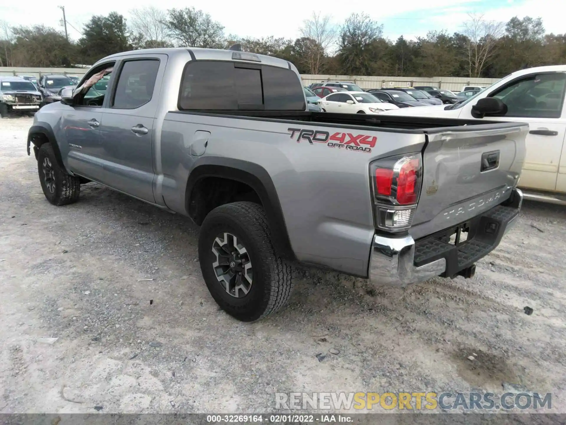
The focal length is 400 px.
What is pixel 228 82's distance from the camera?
3842mm

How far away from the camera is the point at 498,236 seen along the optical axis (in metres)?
2.78

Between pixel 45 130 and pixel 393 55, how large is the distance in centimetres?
6079

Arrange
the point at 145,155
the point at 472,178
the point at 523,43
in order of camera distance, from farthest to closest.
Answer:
the point at 523,43, the point at 145,155, the point at 472,178

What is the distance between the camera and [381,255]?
7.04 ft

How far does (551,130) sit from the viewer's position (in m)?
4.96

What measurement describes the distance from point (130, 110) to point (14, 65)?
210 ft

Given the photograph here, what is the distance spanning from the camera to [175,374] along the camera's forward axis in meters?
2.48

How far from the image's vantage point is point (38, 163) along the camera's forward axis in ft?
18.5

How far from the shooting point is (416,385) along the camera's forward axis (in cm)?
241

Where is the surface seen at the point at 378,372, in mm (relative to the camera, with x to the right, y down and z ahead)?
(595, 1003, 2512)

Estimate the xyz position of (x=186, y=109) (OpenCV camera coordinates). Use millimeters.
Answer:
(-846, -908, 3527)

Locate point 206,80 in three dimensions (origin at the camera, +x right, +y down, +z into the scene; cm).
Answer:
(-70, -121, 368)

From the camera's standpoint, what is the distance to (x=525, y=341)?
9.25 feet

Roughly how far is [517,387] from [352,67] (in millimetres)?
58911

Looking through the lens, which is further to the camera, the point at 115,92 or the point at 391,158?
the point at 115,92

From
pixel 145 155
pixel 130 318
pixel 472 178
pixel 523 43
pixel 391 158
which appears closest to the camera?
pixel 391 158

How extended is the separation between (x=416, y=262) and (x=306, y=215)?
2.22 feet

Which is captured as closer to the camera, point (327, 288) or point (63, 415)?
point (63, 415)

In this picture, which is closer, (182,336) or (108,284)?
(182,336)

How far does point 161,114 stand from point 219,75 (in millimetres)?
706

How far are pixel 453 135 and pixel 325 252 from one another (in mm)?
972

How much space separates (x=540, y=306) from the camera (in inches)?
129
